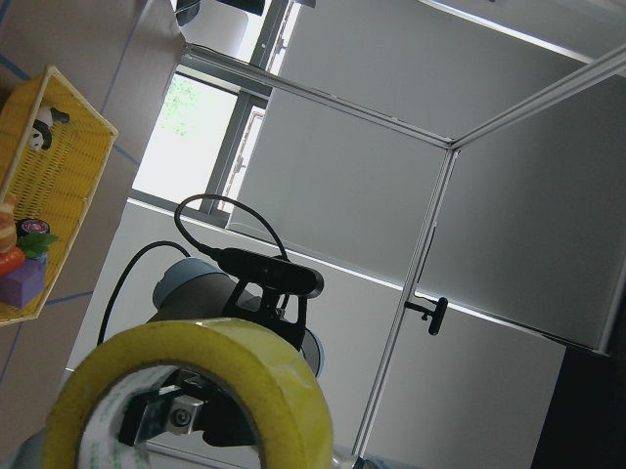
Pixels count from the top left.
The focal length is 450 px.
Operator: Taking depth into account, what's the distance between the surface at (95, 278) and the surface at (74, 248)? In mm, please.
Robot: A string stretched from the surface at (95, 278) to the surface at (74, 248) would measure 247 mm.
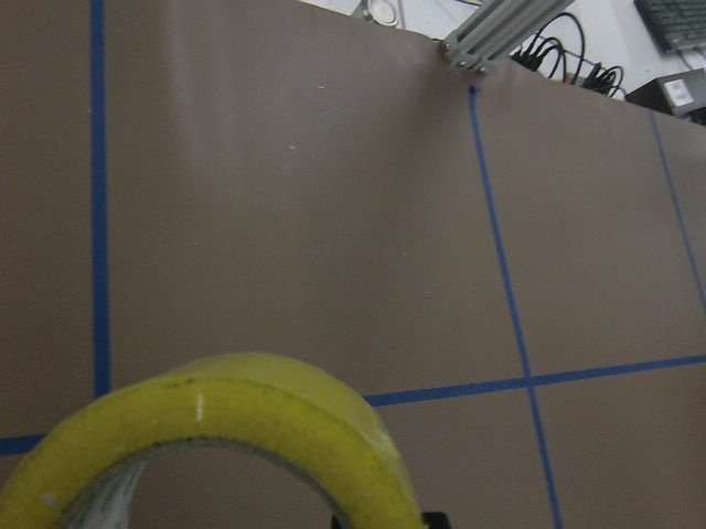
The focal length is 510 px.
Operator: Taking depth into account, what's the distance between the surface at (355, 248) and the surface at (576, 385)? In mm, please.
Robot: A string stretched from the surface at (355, 248) to the surface at (576, 385) would measure 316 mm.
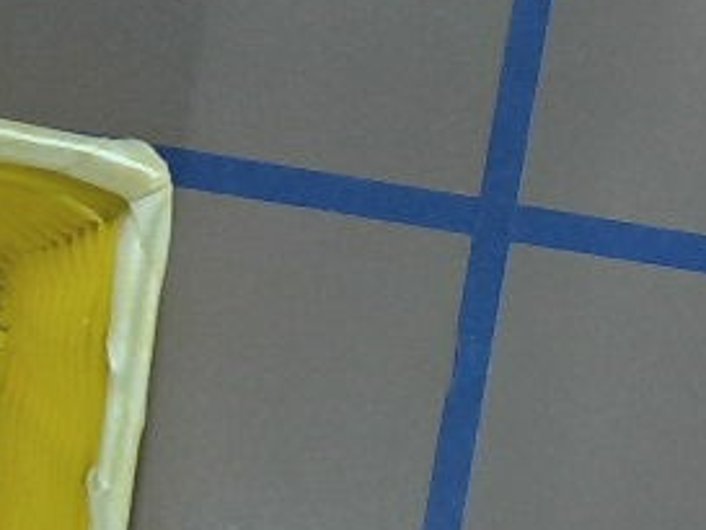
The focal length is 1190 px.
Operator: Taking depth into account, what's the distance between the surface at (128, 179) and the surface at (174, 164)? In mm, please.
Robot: A string stretched from the surface at (128, 179) to the surface at (174, 164) would measure 76 mm.
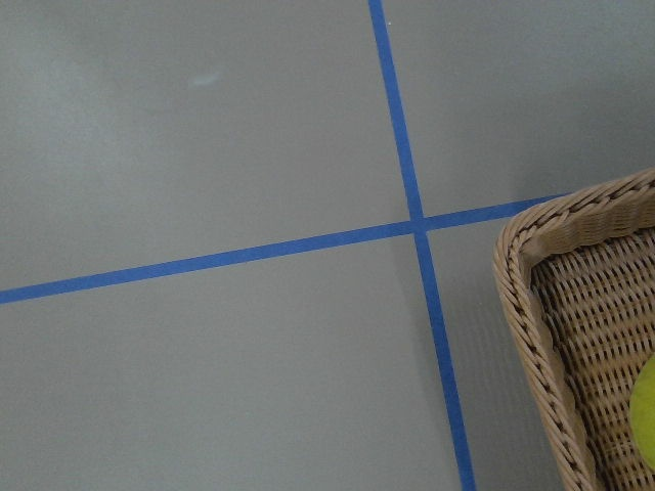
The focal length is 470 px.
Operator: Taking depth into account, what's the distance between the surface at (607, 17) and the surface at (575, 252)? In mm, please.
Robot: A string stretched from the surface at (607, 17) to the surface at (575, 252) would measure 183 mm.
